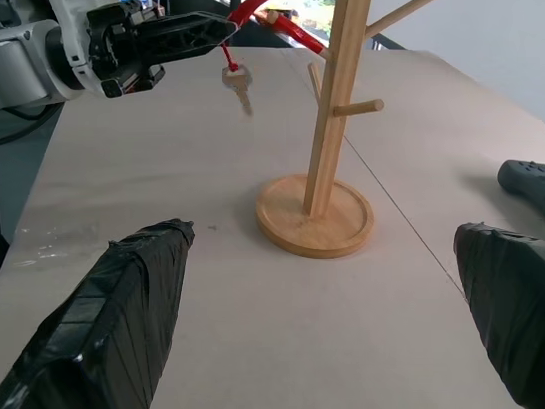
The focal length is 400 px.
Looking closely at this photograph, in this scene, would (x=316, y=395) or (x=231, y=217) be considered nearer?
(x=316, y=395)

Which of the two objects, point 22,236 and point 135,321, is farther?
point 22,236

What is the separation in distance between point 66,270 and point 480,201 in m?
0.458

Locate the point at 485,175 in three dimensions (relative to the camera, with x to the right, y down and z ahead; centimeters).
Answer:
(28.8, -3.9, 52.4)

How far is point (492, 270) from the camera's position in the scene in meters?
0.083

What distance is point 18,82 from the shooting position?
0.297 metres

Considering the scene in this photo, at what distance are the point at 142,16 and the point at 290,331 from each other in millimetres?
265

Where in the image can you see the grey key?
(239, 81)

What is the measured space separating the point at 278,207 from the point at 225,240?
64 millimetres

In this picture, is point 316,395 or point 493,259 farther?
point 316,395

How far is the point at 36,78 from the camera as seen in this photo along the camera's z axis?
30.2 cm

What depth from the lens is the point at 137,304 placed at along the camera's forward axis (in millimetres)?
69

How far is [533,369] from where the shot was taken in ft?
0.225

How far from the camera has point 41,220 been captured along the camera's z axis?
0.390m

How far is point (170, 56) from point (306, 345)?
24.6 centimetres

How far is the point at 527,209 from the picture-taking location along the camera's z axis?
1.538ft

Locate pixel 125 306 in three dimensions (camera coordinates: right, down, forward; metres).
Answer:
(-0.024, 0.017, 0.065)

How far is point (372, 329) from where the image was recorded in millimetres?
316
